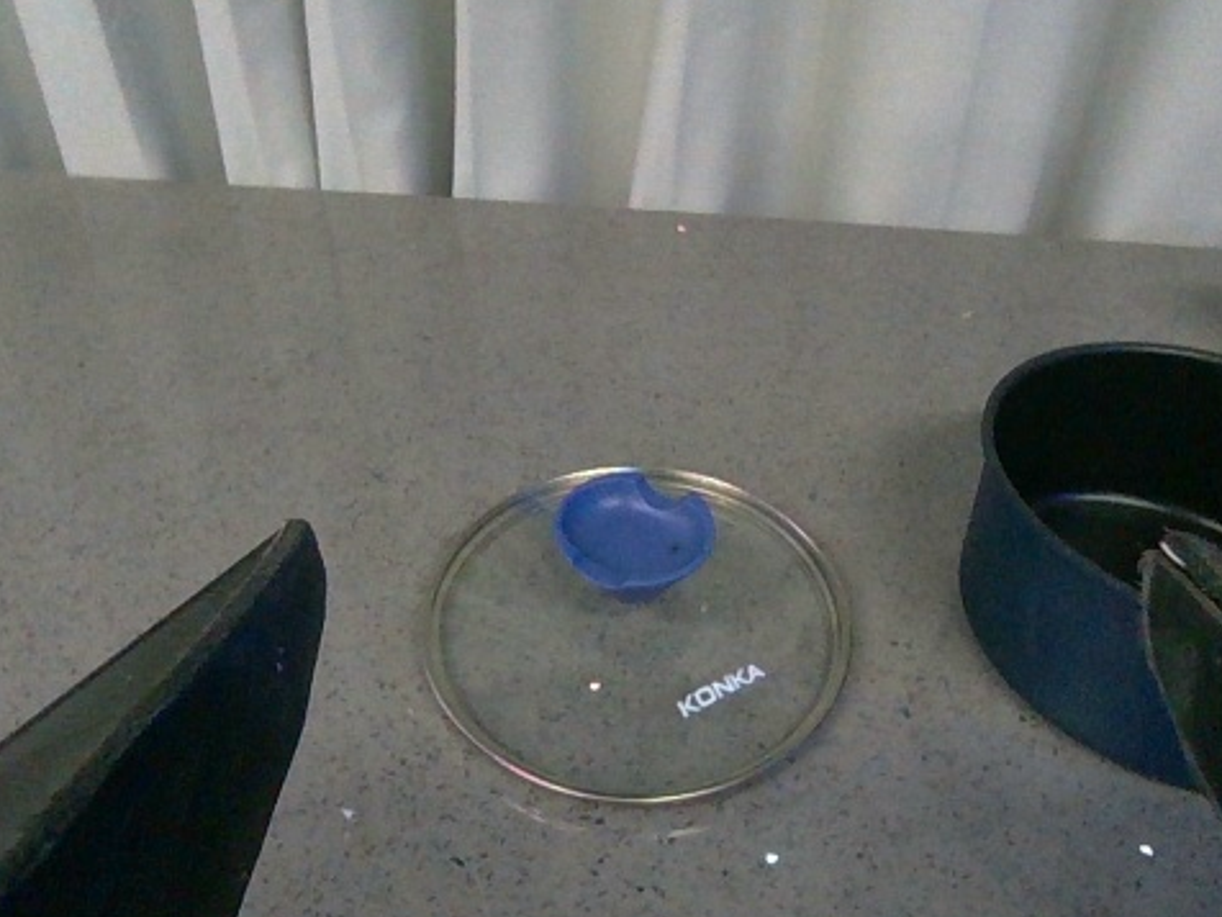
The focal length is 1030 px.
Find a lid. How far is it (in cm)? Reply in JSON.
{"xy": [607, 679], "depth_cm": 38.4}
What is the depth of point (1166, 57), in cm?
64.7
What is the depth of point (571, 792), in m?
0.340
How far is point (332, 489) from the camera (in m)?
0.475
